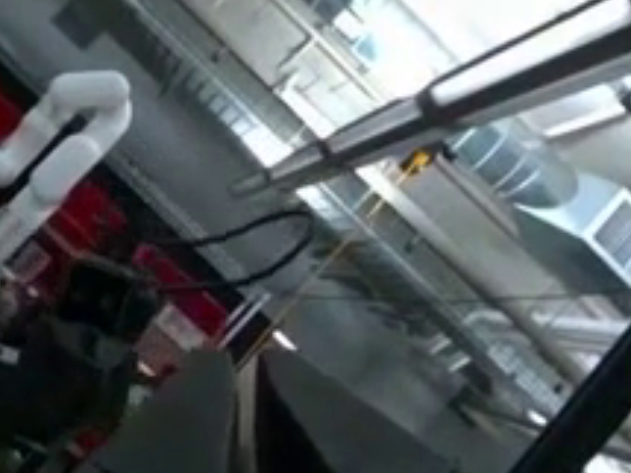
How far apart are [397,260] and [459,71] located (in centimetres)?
173.4

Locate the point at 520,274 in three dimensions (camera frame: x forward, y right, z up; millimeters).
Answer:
(4808, 964, -183)

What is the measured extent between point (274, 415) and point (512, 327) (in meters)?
4.895

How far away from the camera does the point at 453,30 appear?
417.1 cm

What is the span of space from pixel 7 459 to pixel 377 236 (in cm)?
416.4

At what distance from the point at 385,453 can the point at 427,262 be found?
4.770m

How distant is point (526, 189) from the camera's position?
4.085m

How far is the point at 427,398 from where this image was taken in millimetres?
4830

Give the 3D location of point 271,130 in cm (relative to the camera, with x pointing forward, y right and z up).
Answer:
(467.3, -23.0, 51.6)

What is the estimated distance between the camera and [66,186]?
2427 mm

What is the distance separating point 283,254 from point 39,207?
2.395m

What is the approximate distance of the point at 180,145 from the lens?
15.125 feet

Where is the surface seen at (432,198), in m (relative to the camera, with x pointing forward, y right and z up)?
(4.748, 0.543, 0.185)

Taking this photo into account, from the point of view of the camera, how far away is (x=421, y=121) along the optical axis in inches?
135.77

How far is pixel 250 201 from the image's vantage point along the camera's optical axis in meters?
4.680

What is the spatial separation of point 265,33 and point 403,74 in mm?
748

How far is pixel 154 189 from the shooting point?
4561 mm

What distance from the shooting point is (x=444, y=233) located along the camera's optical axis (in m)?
4.748
